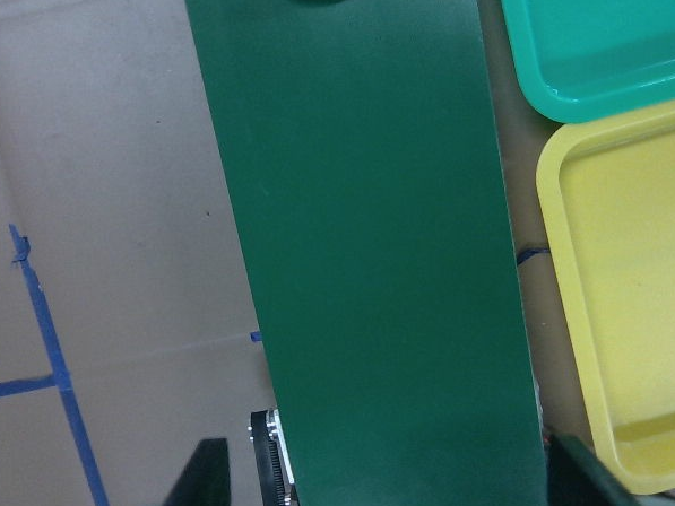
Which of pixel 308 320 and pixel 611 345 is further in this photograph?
pixel 611 345

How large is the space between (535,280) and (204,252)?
0.230m

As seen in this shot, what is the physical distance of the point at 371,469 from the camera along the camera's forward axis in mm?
308

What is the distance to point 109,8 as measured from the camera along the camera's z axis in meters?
0.338

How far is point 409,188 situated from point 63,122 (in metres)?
0.235

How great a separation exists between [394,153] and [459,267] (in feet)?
0.239

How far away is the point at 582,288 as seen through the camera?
0.360 m

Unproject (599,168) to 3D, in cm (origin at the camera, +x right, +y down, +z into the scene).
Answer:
(17.7, -5.7, 34.8)

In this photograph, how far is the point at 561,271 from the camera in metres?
0.332

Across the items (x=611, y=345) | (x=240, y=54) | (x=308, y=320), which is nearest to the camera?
(x=240, y=54)

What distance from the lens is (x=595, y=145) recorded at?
0.333 meters

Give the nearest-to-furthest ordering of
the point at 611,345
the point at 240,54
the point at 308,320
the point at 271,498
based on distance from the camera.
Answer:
the point at 240,54 → the point at 308,320 → the point at 271,498 → the point at 611,345

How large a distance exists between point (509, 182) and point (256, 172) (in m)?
0.175

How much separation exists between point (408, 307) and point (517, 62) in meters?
0.162

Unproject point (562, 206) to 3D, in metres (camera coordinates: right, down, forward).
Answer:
(0.142, -0.030, 0.326)

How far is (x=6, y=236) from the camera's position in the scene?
36.1 cm

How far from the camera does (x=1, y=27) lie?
0.341 meters

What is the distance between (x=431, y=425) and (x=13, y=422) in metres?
0.300

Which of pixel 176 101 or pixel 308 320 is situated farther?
pixel 176 101

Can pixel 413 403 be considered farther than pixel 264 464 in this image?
No

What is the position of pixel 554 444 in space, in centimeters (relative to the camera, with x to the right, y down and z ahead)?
(6.0, 5.3, 14.2)

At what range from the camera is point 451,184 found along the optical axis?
0.283 meters

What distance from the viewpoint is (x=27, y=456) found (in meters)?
0.385
